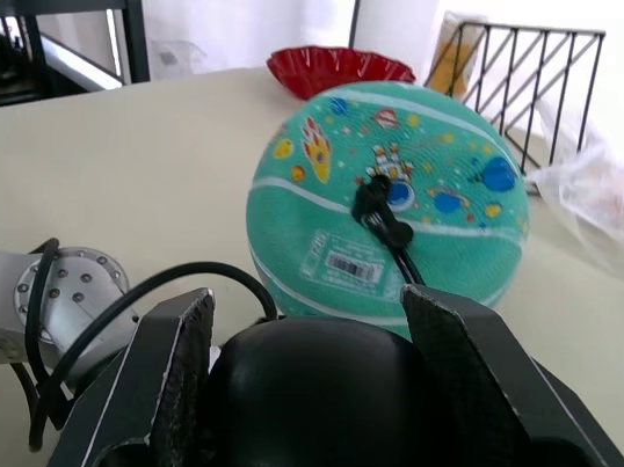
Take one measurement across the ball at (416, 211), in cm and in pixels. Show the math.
True span: about 14.8 cm
Opposite edges: (253, 183), (527, 230)
Span in pixels = sqrt((527 - 253)^2 + (230 - 183)^2) = 278 px
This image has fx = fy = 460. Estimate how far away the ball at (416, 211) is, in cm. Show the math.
Depth = focal length * true span / span in pixels = 460 * 14.8 / 278 = 24.5 cm
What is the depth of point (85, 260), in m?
0.242
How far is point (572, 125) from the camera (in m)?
0.608
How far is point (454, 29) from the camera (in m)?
0.598
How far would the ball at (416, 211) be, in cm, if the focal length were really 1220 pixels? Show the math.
Depth = focal length * true span / span in pixels = 1220 * 14.8 / 278 = 64.9 cm
